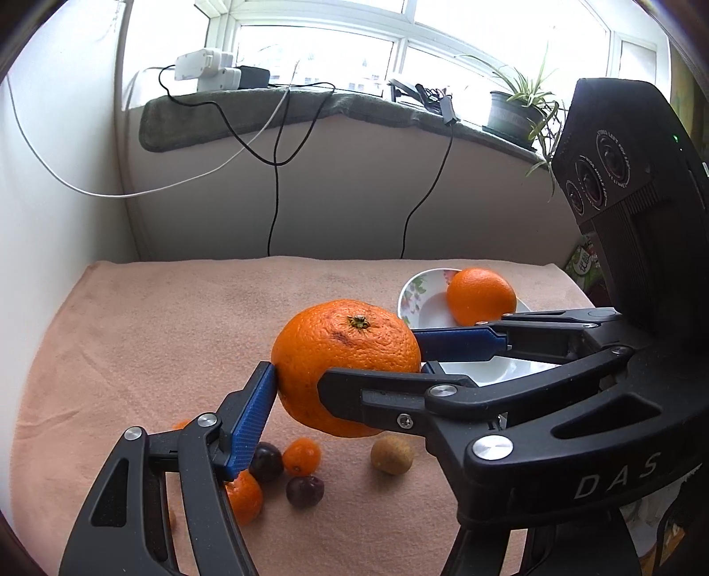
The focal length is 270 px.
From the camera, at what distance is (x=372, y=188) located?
0.421 meters

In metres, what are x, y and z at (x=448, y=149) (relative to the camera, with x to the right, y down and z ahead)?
(0.168, -0.246, 0.394)

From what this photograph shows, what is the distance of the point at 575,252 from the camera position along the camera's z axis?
683 millimetres

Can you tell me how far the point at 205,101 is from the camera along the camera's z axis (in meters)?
0.270

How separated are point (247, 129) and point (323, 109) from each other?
0.360 ft

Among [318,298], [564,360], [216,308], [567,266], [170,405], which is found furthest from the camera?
[567,266]

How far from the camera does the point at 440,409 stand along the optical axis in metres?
0.061

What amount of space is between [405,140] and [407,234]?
0.581ft

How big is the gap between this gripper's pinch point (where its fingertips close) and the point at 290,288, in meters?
0.164

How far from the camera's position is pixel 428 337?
14.3 centimetres

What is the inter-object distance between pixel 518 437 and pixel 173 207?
1.589 feet

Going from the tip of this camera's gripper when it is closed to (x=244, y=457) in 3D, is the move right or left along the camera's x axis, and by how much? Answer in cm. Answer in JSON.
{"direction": "left", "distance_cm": 3.4}

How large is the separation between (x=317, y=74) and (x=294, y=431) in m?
1.248

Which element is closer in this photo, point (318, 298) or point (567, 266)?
point (318, 298)

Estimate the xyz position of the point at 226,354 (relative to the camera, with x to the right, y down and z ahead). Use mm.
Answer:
(-103, 50, 209)

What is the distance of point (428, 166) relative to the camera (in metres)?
0.414

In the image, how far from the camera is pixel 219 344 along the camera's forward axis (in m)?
0.215

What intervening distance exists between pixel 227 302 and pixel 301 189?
0.227 metres

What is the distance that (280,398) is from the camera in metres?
0.117

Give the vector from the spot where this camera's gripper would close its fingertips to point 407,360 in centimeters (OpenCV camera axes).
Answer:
(2.5, -0.7, -2.0)

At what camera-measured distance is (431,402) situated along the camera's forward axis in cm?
6.3

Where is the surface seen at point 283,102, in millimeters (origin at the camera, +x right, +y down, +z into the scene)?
(-92, -268, 303)

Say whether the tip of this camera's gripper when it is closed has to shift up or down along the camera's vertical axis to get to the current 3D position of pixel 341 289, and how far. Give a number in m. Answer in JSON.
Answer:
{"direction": "up", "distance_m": 0.040}

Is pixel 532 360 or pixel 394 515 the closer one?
pixel 532 360

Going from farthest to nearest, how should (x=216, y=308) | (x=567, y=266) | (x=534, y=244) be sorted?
(x=567, y=266)
(x=534, y=244)
(x=216, y=308)

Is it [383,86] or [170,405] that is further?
[383,86]

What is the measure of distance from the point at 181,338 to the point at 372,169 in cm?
35.7
